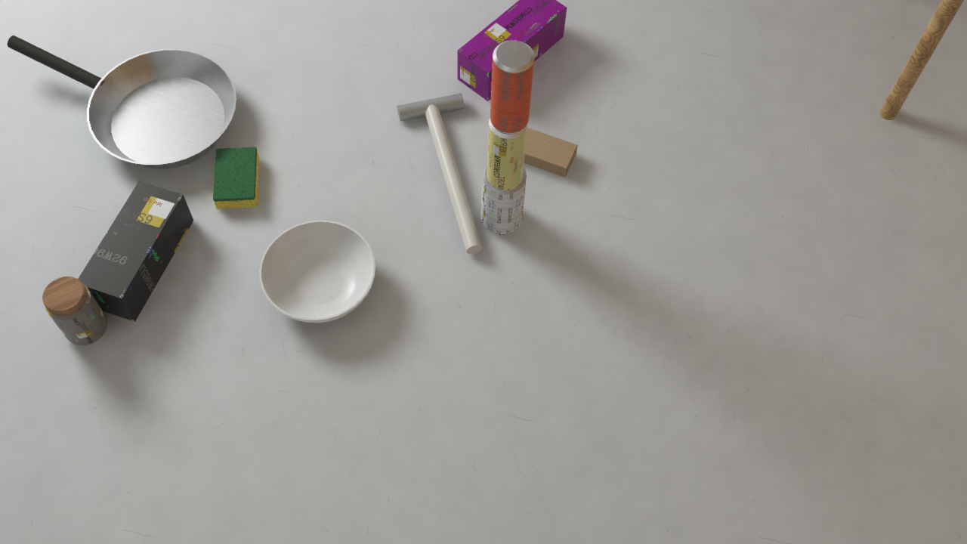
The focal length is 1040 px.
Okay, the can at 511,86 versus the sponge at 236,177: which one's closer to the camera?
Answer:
The can
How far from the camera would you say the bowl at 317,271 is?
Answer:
Approximately 160 cm
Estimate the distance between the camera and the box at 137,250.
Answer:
Approximately 153 cm
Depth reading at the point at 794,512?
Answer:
Approximately 143 cm
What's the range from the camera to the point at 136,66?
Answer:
Approximately 175 cm
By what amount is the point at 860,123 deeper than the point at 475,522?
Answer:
Approximately 35 cm
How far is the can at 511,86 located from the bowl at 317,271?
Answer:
Approximately 46 cm
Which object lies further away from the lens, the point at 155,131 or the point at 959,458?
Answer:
The point at 155,131
